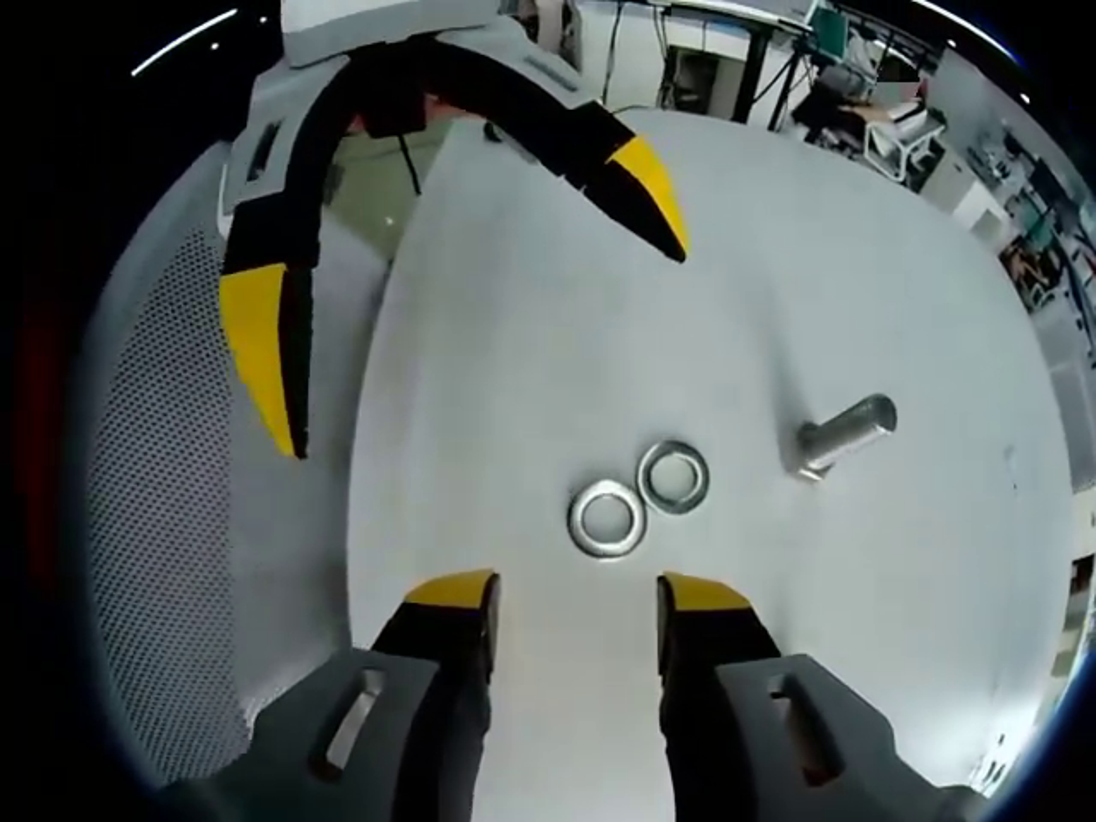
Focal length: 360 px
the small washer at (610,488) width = 34 mm
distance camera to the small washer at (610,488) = 160 mm
